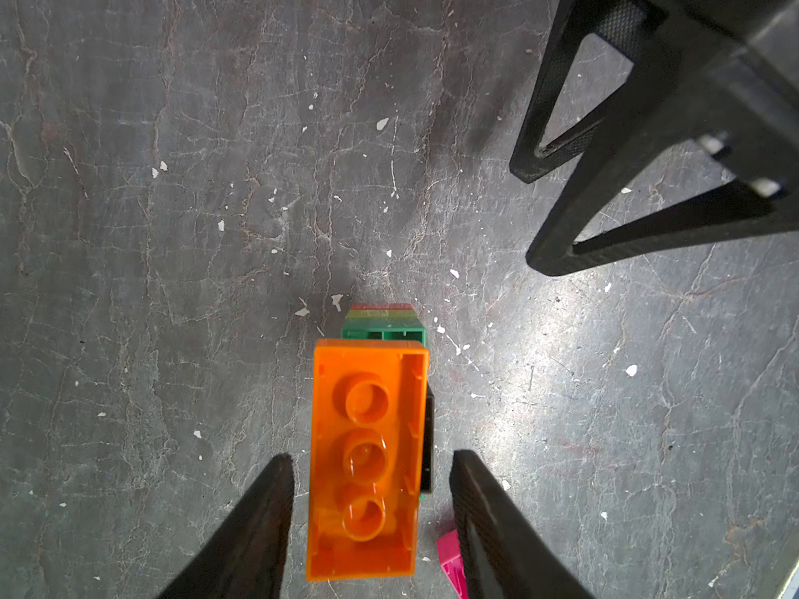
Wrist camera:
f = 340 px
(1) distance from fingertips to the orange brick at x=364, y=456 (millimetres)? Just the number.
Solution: 10
